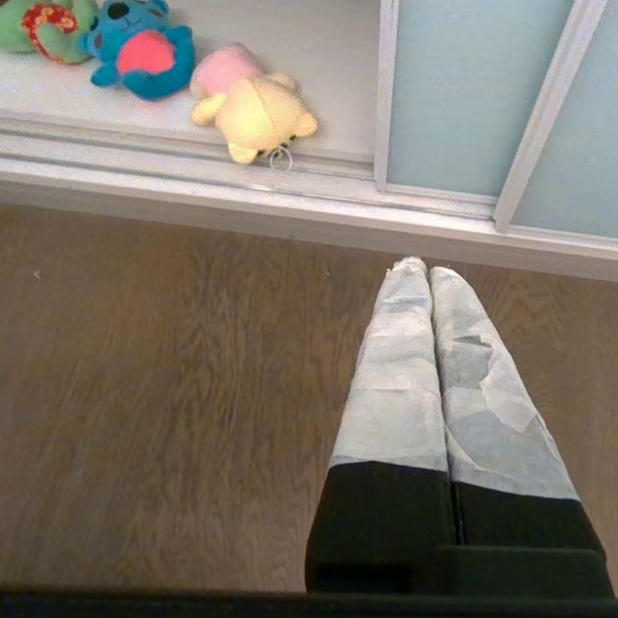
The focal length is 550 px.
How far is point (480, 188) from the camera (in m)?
0.761
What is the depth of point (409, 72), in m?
0.586
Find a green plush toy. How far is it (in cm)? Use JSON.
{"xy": [33, 28], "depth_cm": 79.2}
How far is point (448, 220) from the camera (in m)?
0.785
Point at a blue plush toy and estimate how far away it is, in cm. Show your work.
Pixel: (144, 52)
Edges: (84, 50), (194, 50)
Size in pixels = 194 - 84 = 110 px
True size ≈ 16.8 cm
Depth = focal length * true size / size in pixels = 550 * 16.8 / 110 = 84.0 cm
